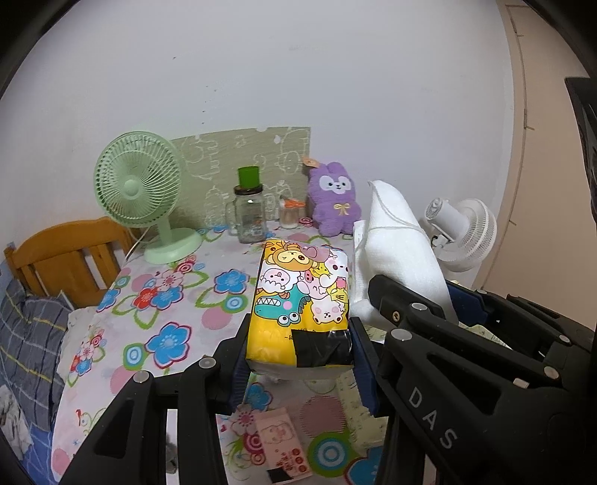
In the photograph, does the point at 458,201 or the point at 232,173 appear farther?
the point at 458,201

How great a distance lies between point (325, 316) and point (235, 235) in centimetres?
55.1

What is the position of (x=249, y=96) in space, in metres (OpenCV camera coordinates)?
(-0.140, -0.447, 0.496)

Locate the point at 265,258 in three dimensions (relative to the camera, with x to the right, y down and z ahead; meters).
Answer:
(-0.019, -0.001, 0.124)

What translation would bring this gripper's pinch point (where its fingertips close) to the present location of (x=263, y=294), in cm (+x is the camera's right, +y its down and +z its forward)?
(-1.8, -1.8, -2.2)

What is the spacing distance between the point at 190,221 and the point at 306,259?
0.632m

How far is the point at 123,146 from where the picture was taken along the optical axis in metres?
0.305

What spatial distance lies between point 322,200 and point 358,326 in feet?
1.723

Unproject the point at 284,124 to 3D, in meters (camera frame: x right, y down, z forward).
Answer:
(-0.047, -0.382, 0.561)

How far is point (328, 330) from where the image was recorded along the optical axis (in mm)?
105

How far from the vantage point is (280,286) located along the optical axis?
0.113m

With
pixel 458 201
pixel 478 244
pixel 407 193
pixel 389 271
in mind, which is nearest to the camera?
pixel 389 271

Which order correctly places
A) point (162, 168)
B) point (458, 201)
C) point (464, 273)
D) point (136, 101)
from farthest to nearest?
point (464, 273), point (458, 201), point (136, 101), point (162, 168)

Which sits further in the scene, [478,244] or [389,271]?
[478,244]

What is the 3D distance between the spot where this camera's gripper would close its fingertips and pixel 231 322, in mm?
258

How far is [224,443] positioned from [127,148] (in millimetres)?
507

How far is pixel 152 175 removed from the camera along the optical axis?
0.358m

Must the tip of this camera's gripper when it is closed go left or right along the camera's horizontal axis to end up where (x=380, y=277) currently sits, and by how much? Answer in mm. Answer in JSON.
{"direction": "right", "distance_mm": 43}

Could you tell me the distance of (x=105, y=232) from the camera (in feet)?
1.757

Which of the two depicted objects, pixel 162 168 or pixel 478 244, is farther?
pixel 478 244

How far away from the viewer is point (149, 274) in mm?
458

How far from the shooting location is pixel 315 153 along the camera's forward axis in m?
0.625

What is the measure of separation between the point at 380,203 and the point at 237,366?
4.60 inches

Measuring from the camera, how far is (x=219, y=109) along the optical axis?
1.629ft

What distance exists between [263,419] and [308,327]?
7.66 inches

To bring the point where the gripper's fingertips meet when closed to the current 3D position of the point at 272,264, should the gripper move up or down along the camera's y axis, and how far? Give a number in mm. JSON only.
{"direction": "up", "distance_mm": 33}

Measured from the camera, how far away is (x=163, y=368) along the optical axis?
266 mm
